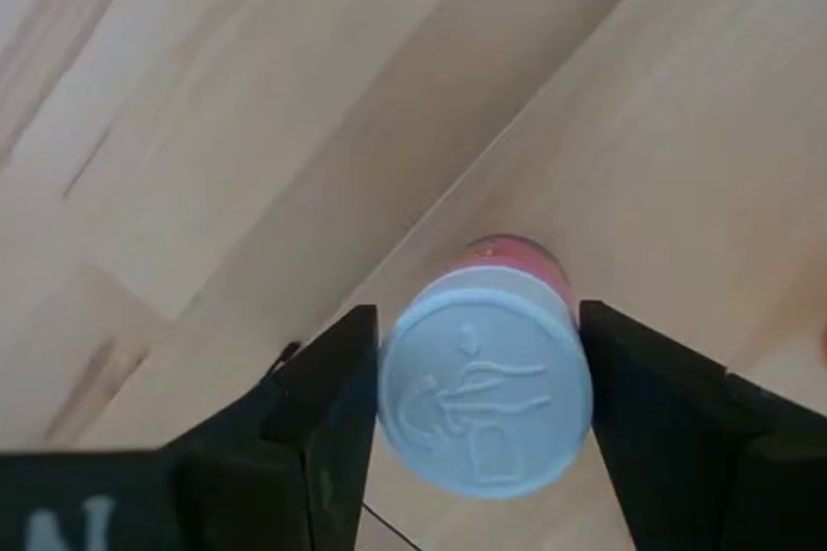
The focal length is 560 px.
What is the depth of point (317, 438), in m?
0.064
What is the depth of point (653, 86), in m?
0.163
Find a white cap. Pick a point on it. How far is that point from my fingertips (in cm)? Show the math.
Where the fingertips would meet: at (474, 336), depth ≈ 10.9 cm
White cap: at (485, 396), depth ≈ 8.9 cm
Forward = object depth - fingertip depth = 8.9 - 10.9 = -2.0 cm
Right of the fingertips ≈ 0.0 cm
Down from the fingertips ≈ 0.6 cm
Total distance = sqrt(forward^2 + right^2 + down^2) = sqrt((-2.0)^2 + 0.0^2 + 0.6^2) = 2.1 cm
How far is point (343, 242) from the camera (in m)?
0.226
